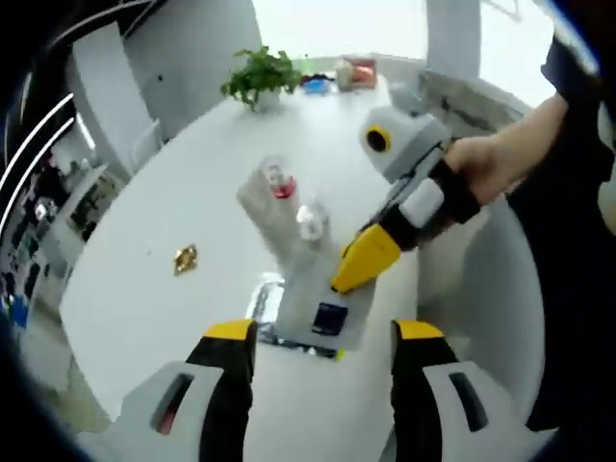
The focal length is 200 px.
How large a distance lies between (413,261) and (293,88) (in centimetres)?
94.5

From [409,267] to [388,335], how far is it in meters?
0.125

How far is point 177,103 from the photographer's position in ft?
7.017

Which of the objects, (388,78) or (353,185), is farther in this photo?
(388,78)

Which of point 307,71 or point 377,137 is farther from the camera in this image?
point 307,71

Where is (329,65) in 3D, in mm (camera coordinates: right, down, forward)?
(180, -1765, 1674)

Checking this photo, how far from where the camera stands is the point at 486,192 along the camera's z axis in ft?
0.466

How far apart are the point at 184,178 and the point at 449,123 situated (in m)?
2.339

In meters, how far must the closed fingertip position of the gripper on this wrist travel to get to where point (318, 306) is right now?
0.007

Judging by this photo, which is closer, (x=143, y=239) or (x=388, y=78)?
(x=143, y=239)

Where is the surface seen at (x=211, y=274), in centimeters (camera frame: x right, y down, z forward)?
(-19.6, 8.6, 35.5)

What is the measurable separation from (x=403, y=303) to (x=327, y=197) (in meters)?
0.268

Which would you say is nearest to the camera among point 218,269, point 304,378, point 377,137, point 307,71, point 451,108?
point 377,137

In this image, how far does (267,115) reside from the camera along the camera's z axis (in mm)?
837

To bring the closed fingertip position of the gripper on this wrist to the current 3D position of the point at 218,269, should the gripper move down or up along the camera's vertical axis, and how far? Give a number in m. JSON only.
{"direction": "down", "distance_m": 0.024}

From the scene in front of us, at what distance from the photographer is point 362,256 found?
12.5 centimetres

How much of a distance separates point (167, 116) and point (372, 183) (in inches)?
139.08

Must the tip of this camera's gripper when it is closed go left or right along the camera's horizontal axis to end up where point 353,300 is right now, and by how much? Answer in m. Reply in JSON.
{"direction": "right", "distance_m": 0.030}

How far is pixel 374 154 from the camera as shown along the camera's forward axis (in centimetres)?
18.8

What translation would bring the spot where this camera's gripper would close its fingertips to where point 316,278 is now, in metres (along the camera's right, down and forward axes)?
(0.005, -0.019, 0.008)

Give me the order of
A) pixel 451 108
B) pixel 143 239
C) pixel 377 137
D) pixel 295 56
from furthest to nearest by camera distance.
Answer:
pixel 295 56 → pixel 451 108 → pixel 143 239 → pixel 377 137

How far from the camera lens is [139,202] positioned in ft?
1.833

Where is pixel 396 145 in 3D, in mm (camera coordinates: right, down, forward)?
(74, -75, 160)

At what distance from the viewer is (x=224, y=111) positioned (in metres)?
1.040

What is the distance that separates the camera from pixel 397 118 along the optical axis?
5.91 inches

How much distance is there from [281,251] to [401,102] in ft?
0.817

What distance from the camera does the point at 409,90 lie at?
144 mm
